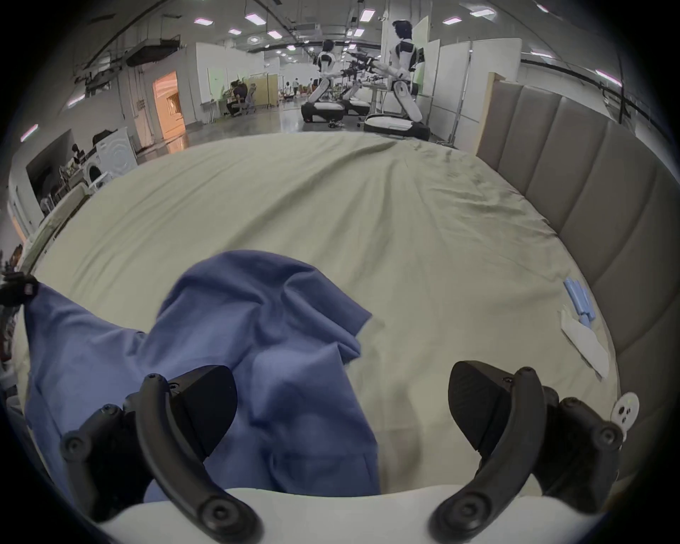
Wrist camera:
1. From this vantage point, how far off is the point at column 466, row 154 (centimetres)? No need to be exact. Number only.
54
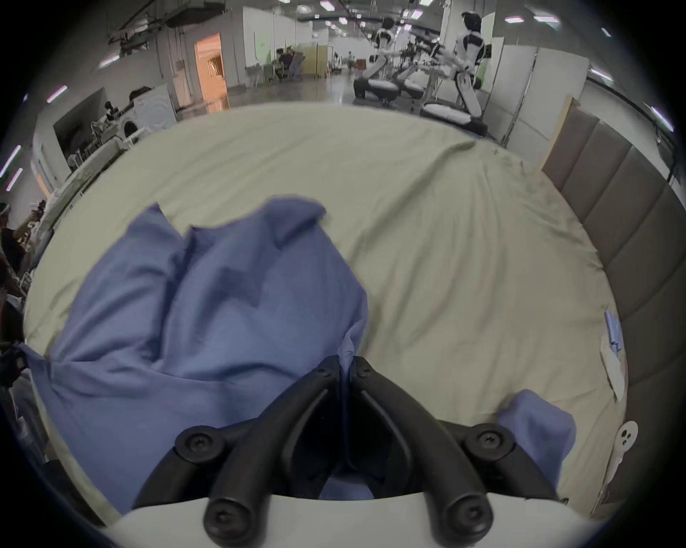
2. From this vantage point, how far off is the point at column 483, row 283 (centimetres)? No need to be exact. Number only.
17
